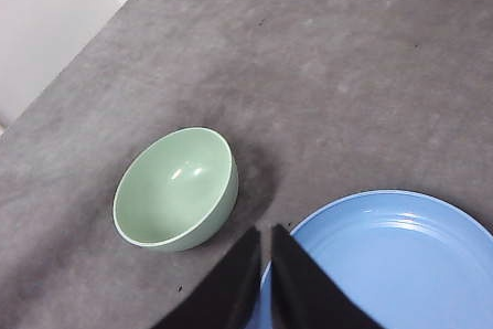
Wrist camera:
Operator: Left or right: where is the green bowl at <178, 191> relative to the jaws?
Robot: Left.
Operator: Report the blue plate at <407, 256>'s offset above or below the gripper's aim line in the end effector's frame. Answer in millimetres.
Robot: Down 173 millimetres.
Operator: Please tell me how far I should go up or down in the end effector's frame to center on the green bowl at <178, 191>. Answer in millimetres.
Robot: Down 199 millimetres.
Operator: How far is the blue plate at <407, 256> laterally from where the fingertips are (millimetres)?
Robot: Right 115 millimetres.
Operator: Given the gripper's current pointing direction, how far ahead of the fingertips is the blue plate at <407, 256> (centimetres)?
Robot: Approximately 23.1 centimetres.
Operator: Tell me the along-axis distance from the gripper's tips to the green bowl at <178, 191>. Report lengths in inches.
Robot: Approximately 15.2 inches.
